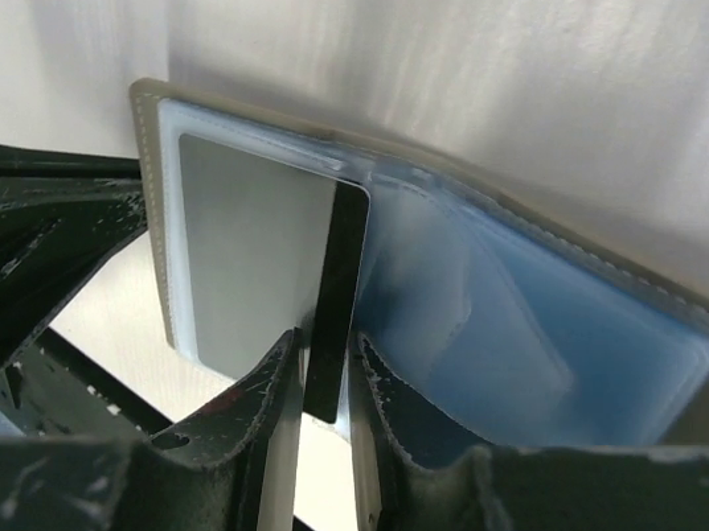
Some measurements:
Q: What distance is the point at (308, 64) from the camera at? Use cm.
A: It's roughly 12.6 centimeters from the lens.
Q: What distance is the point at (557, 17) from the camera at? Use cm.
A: It's roughly 9.5 centimeters from the lens.
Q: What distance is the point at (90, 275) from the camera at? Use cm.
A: It's roughly 15.9 centimeters from the lens.
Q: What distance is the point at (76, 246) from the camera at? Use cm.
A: It's roughly 15.2 centimeters from the lens.
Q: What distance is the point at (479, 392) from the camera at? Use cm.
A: It's roughly 12.6 centimeters from the lens.
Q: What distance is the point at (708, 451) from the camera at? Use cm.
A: It's roughly 3.5 centimeters from the lens.
